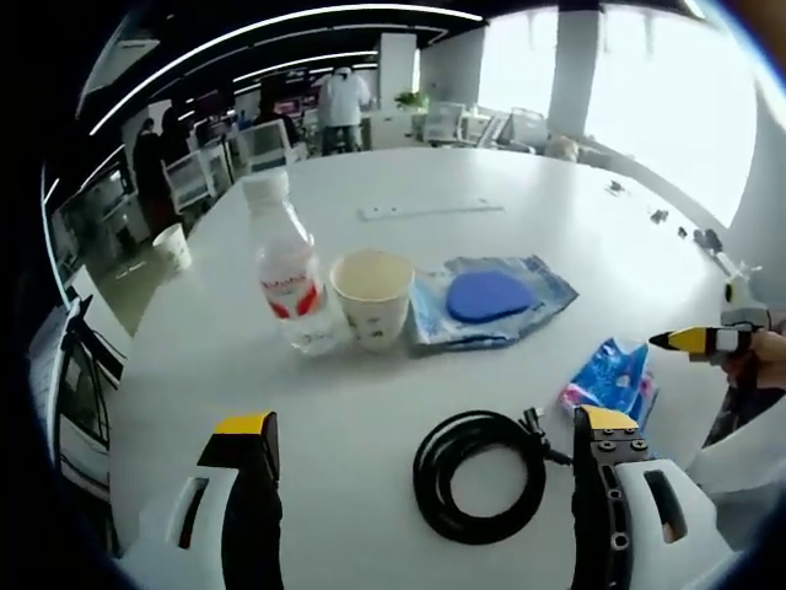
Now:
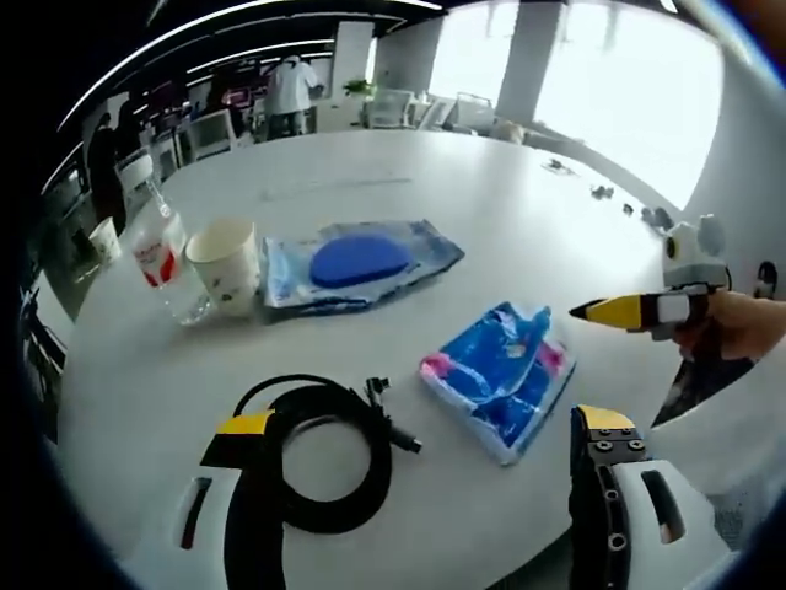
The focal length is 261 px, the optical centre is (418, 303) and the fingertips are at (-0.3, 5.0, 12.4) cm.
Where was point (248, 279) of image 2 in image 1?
[400, 316]
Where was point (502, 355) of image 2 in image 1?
[613, 385]
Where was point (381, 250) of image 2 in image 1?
[509, 287]
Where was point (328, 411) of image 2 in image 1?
[494, 439]
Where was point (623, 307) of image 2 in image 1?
[693, 337]
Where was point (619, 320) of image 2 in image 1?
[690, 347]
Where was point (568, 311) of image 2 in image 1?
[648, 339]
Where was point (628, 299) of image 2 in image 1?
[697, 330]
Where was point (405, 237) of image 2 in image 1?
[525, 274]
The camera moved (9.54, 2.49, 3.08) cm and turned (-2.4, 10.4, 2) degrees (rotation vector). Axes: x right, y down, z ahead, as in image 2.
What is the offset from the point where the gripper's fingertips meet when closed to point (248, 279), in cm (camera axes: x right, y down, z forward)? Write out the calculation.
In image 1: (400, 316)
Lens distortion: too large to triangulate
Depth ≈ 19.7 cm
Right of the camera ≈ -15.2 cm
Down from the camera ≈ -2.1 cm
From the fingertips = (right, down, depth) − fingertips = (-15.2, -2.1, 19.7) − (-0.3, 5.0, 12.4) = (-14.9, -7.1, 7.3) cm
Between the fingers? no
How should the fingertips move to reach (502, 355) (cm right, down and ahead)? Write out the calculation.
In image 1: (613, 385)
Lens distortion: too large to triangulate
Depth ≈ 21.6 cm
Right of the camera ≈ 7.4 cm
Down from the camera ≈ 4.6 cm
From the fingertips = (right, down, depth) − fingertips = (7.4, 4.6, 21.6) − (-0.3, 5.0, 12.4) = (7.7, -0.4, 9.2) cm
Between the fingers? no
